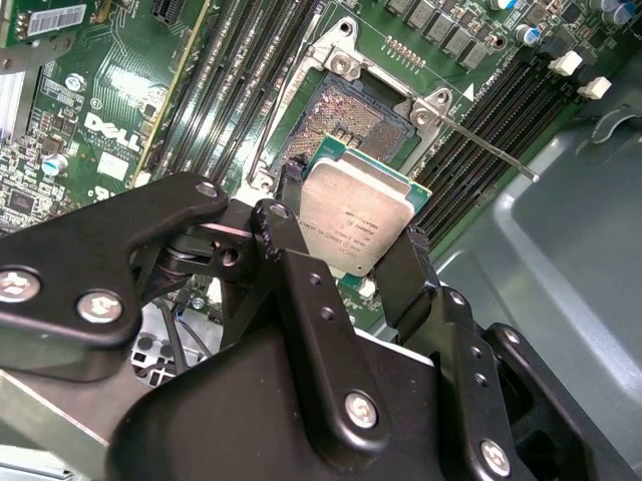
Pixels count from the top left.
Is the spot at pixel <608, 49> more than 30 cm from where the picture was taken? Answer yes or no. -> No.
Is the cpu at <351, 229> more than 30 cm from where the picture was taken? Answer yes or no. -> No.
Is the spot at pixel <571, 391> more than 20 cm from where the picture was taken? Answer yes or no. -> No.
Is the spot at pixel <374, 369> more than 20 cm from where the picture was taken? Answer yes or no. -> No.
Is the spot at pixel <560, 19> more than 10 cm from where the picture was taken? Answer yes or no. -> Yes.
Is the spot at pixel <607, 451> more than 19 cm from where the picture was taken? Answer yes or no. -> No.
